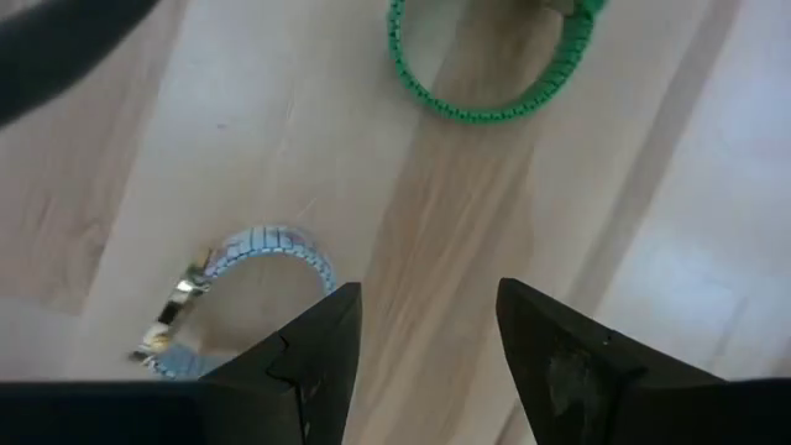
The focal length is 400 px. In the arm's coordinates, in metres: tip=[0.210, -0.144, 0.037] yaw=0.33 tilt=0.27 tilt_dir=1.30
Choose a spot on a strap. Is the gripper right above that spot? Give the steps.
Strap: pixel (577, 24)
Going straight down, the gripper lands at: (403, 256)
Gap right in the image ≈ 0.062 m
Gap up in the image ≈ 0.088 m
Image right, in the arm's axes = (cos(yaw), sin(yaw)) = (cos(0.33), sin(0.33)) = (0.946, 0.324)
Image up, in the arm's axes = (-sin(yaw), cos(yaw)) = (-0.324, 0.946)
Move = gap right × image right + gap up × image up = 0.062 × (0.946, 0.324) + 0.088 × (-0.324, 0.946) = (0.030, 0.103) m
New position = tip + move = (0.210, -0.144) + (0.030, 0.103) = (0.240, -0.041) m
Distance to move = √(0.030² + 0.103²) = 0.107 m
Lined up (within 0.02 m)? 0.107 ≥ 0.02, so no
